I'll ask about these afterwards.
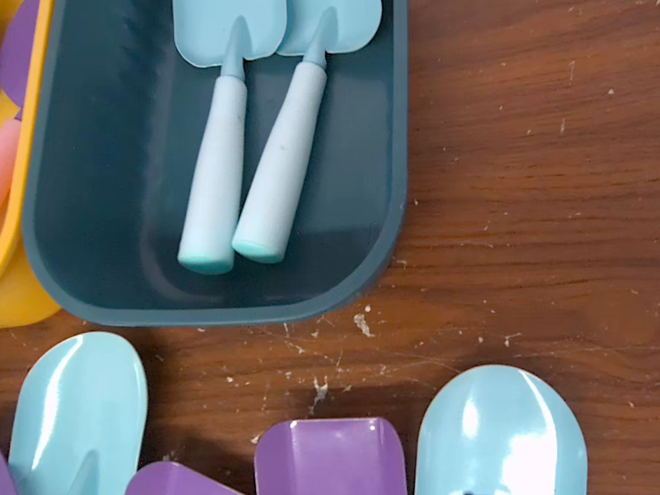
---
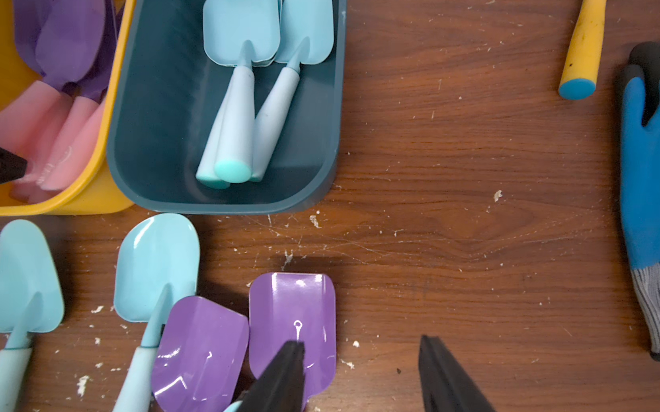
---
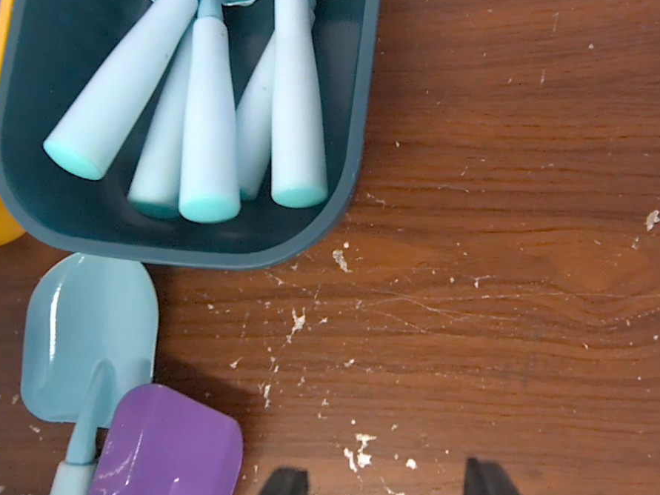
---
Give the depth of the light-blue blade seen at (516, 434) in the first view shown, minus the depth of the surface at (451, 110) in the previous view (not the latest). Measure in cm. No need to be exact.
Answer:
-5 cm
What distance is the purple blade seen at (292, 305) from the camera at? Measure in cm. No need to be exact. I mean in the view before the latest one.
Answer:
21 cm
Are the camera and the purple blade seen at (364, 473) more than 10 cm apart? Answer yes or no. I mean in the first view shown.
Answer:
yes
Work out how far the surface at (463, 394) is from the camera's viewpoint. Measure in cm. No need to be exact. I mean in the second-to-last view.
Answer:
6 cm
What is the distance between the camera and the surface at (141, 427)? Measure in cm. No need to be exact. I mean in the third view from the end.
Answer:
24 cm
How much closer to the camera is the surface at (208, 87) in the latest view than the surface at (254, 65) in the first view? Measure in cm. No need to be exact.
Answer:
5 cm
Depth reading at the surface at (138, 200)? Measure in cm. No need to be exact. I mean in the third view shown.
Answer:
25 cm
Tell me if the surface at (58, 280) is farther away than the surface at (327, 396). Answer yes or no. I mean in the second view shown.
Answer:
yes
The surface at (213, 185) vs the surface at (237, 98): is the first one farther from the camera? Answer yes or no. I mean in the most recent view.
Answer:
no
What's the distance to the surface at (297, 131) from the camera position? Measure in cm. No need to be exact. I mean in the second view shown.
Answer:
26 cm
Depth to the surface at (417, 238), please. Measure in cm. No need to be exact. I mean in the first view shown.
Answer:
25 cm
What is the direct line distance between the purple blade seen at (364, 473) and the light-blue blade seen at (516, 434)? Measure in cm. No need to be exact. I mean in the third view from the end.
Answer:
7 cm
